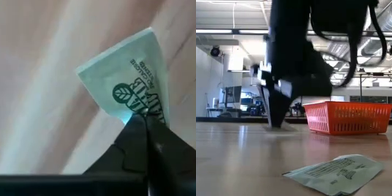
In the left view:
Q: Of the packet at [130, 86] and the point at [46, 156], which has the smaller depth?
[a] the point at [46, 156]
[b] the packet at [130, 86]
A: b
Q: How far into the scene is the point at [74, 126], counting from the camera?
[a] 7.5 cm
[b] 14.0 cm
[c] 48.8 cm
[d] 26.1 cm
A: b
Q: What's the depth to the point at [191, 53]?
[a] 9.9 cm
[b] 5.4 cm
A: a
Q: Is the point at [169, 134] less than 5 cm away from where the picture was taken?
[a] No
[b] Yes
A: a
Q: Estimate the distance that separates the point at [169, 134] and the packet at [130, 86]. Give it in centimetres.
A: 3.2 cm
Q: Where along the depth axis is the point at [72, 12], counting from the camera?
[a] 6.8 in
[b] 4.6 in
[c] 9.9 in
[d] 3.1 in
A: b
